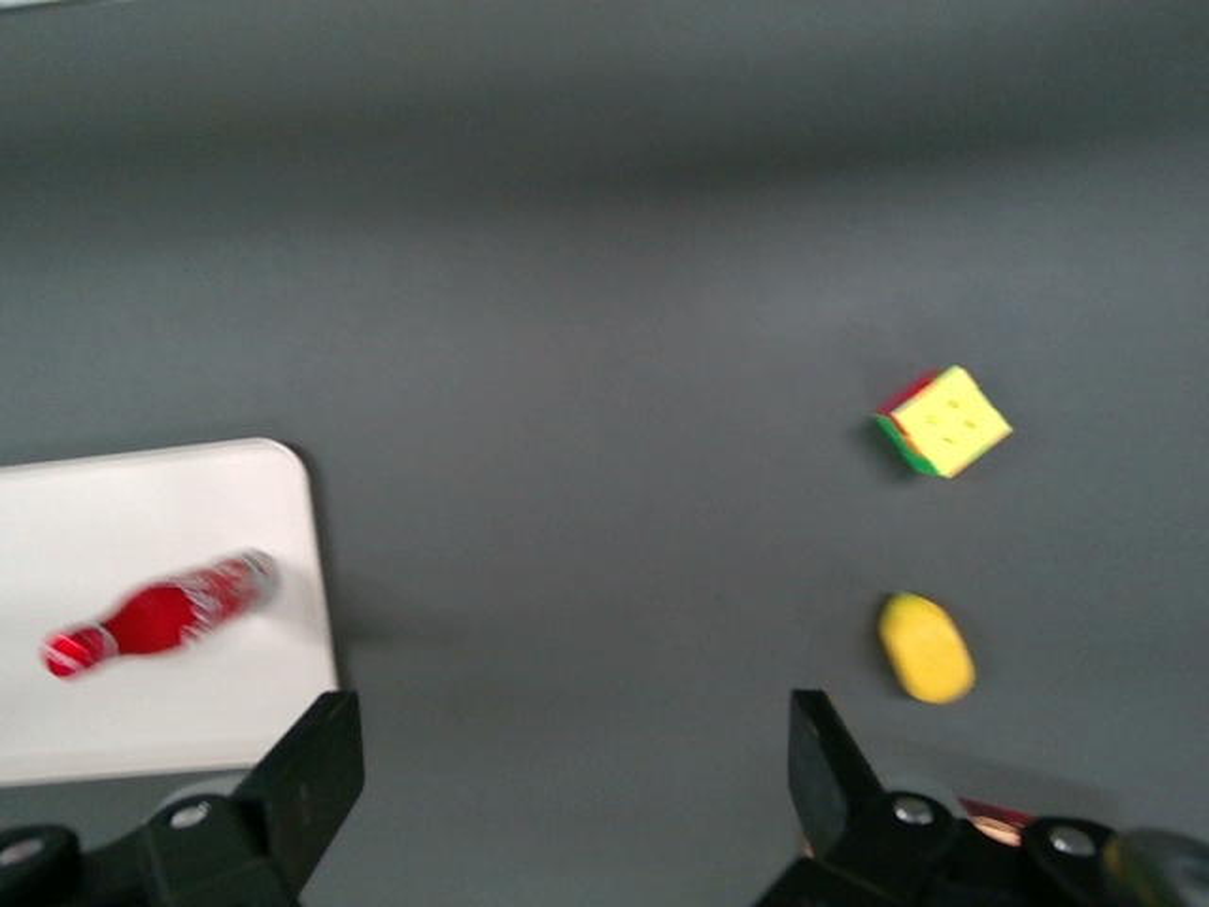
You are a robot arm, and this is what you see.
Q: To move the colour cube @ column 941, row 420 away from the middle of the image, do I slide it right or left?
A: right
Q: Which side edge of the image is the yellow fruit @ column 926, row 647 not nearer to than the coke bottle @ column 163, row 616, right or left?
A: left
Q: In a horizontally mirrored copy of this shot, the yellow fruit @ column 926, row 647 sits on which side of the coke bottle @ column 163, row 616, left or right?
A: left
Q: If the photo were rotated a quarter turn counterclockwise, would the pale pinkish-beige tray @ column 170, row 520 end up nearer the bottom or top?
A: bottom
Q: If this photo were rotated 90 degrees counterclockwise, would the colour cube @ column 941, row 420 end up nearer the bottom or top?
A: top
